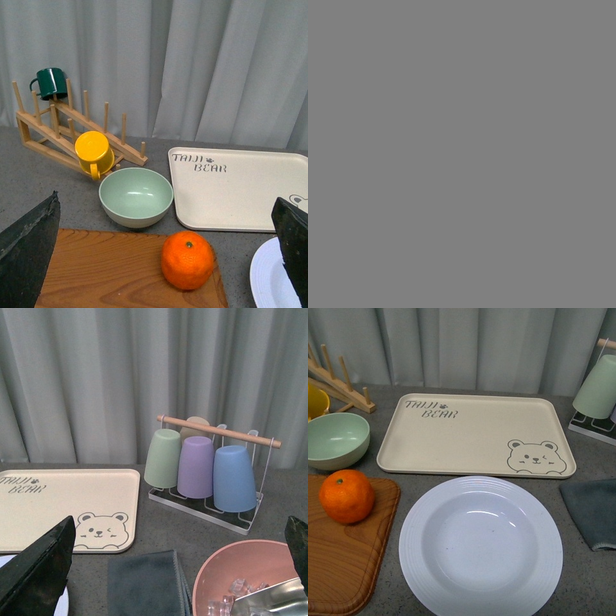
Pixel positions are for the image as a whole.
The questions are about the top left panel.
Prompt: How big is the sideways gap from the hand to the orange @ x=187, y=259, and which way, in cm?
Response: Right by 5.1 centimetres

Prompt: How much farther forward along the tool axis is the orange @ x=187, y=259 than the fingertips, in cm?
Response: 14.2 centimetres

